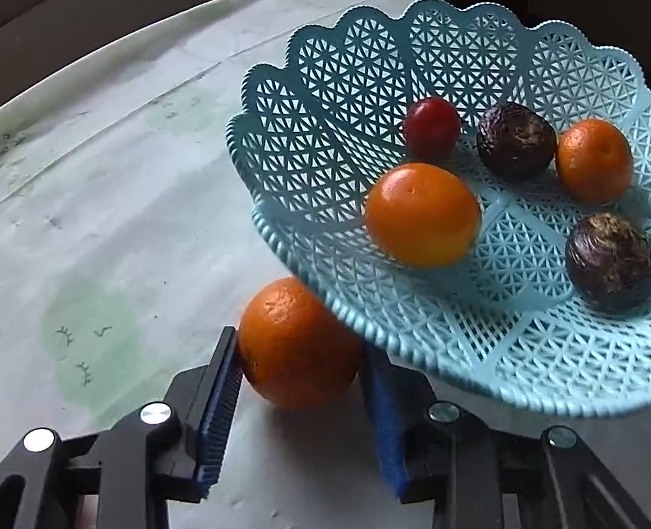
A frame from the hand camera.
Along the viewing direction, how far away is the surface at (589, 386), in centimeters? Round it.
Around 9 cm.
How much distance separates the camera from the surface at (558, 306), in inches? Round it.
Around 5 in.
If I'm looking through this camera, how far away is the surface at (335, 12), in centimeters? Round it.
Around 31 cm.
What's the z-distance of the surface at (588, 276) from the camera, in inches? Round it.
Around 5 in.
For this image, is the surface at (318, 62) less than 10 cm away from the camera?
Nope.
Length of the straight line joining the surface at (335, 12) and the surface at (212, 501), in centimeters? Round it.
Around 36 cm.
